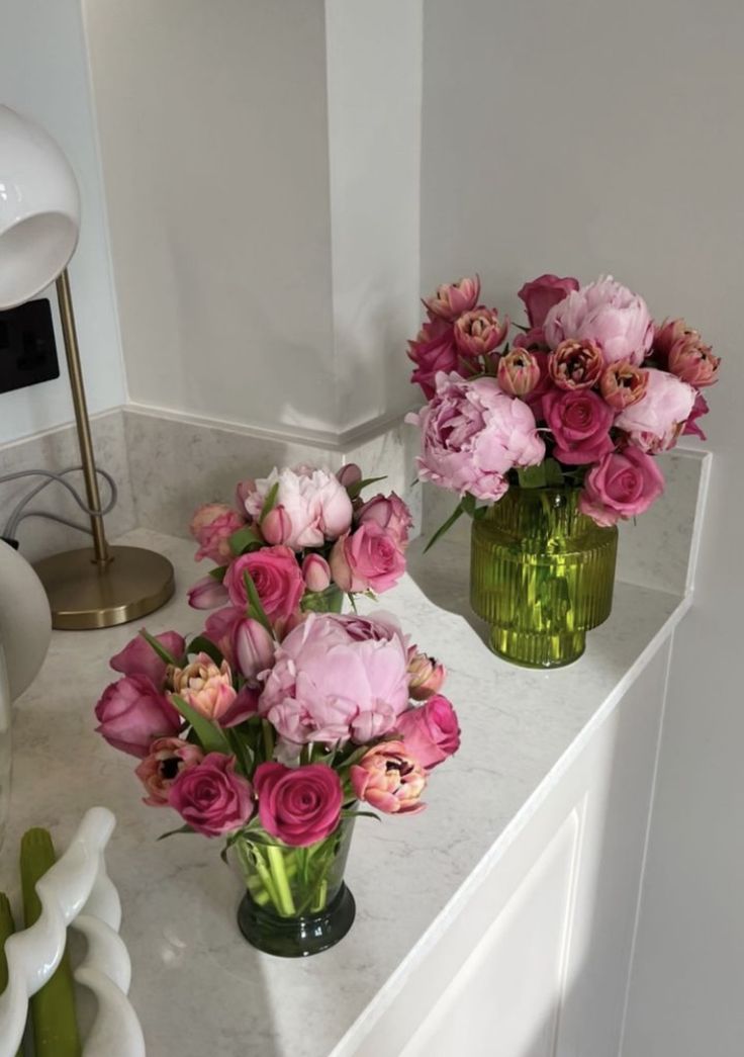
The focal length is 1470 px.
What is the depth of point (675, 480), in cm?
162.7
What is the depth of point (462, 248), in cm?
171.3
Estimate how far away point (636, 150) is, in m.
1.547
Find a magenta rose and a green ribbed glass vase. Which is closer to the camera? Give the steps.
Magenta rose: pixel (298, 801), depth ~ 103.8 cm
Green ribbed glass vase: pixel (540, 577), depth ~ 150.1 cm
Depths: 103.8 < 150.1
Closer: magenta rose
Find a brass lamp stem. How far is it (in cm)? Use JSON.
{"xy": [82, 417], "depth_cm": 164.6}
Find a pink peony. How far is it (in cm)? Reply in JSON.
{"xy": [338, 681], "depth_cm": 105.4}
